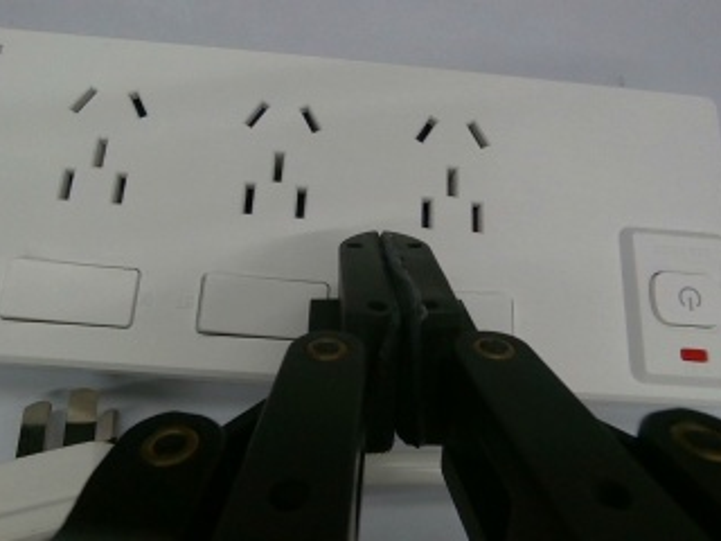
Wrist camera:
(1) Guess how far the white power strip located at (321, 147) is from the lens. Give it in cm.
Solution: 12.4 cm
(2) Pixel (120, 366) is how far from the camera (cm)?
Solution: 10.6 cm
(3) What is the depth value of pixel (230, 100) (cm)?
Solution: 12.5 cm
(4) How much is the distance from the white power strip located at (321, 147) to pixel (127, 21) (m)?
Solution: 0.089 m
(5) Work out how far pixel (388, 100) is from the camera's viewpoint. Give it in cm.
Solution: 12.9 cm
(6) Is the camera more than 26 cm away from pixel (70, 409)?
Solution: No
